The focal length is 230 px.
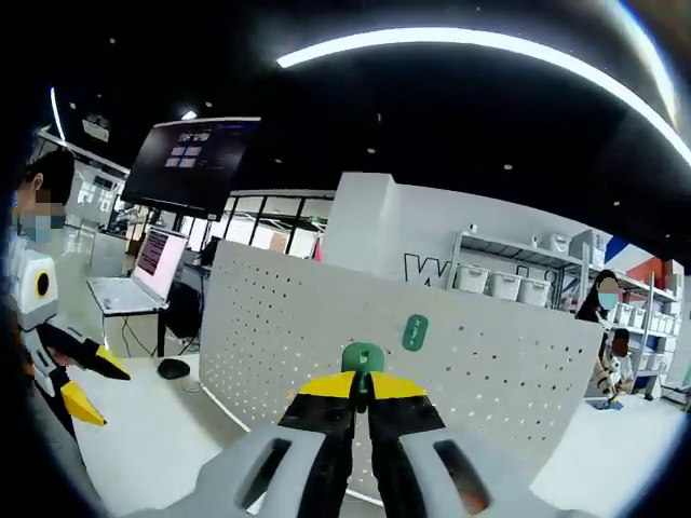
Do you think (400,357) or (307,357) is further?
(307,357)

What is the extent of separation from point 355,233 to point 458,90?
2069mm

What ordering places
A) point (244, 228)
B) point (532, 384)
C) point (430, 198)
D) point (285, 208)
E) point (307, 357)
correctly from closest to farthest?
point (532, 384)
point (307, 357)
point (430, 198)
point (285, 208)
point (244, 228)

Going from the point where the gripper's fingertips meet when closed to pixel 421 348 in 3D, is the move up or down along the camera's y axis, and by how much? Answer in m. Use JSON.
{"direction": "down", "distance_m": 0.045}

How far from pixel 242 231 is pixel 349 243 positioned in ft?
10.24

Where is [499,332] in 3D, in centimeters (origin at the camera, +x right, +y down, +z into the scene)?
(16.6, 8.0, 22.1)

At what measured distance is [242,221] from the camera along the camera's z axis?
15.670 feet

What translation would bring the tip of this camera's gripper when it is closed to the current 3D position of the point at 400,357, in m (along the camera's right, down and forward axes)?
(0.042, 0.059, 0.134)

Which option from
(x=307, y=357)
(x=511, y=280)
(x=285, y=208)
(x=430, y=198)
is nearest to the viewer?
(x=307, y=357)

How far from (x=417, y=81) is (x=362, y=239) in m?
1.94

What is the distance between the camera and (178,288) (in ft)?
6.85

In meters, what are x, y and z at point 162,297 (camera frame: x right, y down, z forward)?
(-0.627, 0.106, 0.536)

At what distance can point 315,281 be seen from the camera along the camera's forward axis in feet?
1.07

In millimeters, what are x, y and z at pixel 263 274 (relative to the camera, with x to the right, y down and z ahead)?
(-158, 17, 368)

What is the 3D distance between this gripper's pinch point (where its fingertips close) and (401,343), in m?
0.15

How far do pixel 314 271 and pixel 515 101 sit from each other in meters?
2.26

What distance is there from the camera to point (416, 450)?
0.04 meters

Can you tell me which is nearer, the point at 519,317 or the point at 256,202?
the point at 519,317

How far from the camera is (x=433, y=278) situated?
259.9 centimetres

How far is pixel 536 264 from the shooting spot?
7.063 ft

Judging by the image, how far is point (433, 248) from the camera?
8.746 ft

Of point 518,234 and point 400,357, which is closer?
point 400,357

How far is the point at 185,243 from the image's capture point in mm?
594

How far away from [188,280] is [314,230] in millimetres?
2309

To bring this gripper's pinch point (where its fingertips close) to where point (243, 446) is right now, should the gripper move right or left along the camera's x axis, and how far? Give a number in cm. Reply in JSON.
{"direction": "left", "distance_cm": 4.4}

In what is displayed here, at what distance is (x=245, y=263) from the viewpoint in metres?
0.39

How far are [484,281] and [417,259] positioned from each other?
96.8 centimetres
